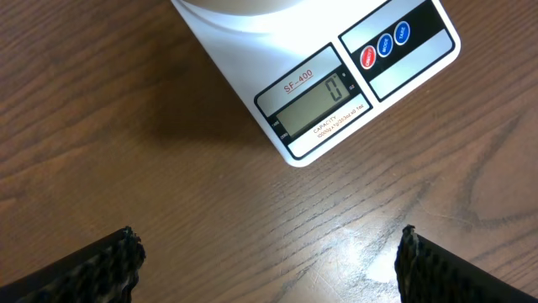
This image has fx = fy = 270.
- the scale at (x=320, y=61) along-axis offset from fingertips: 12.8cm
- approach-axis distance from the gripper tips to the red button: 13.1cm
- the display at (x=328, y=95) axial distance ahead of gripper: 12.1cm
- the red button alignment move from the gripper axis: right: 6.9cm, then up: 4.9cm
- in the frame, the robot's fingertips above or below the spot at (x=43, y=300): above
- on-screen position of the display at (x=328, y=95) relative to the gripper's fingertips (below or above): above
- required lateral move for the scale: right
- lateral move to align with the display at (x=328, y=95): right: 4.1cm
